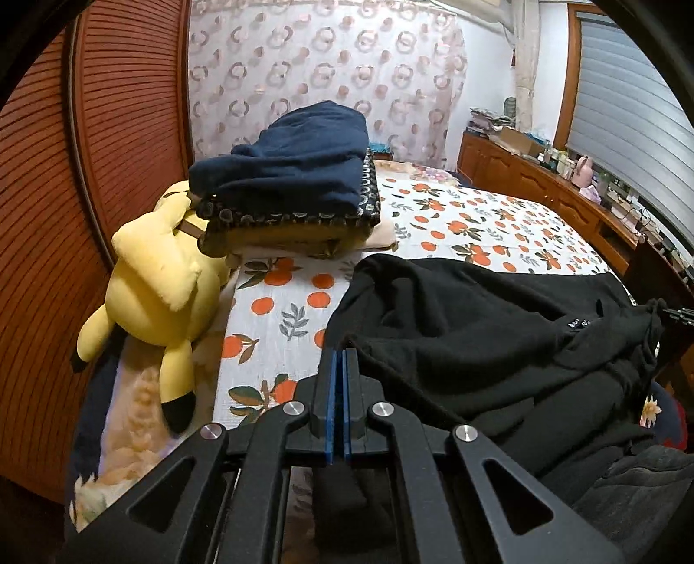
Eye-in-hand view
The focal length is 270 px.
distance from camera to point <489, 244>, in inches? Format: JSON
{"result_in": 12.2}
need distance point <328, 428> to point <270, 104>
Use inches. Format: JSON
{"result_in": 82.7}
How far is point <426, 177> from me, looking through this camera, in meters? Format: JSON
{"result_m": 1.198}
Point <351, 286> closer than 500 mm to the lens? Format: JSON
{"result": true}
